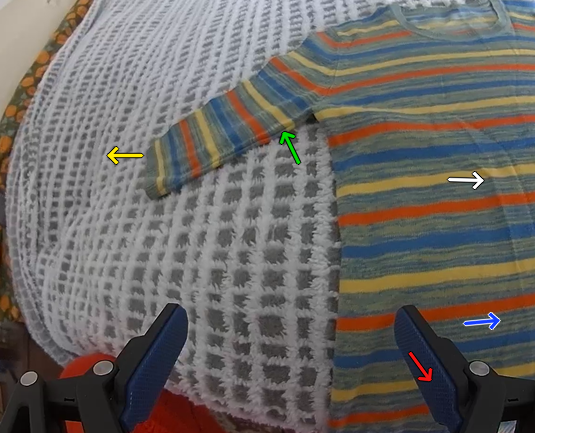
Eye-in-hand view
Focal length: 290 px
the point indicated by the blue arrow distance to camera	6 inches.
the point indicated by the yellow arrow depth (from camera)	18 inches.
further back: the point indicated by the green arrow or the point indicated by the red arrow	The point indicated by the green arrow.
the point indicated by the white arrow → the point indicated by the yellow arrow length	21 inches.
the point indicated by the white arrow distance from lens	7 inches.
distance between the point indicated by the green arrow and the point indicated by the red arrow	11 inches.
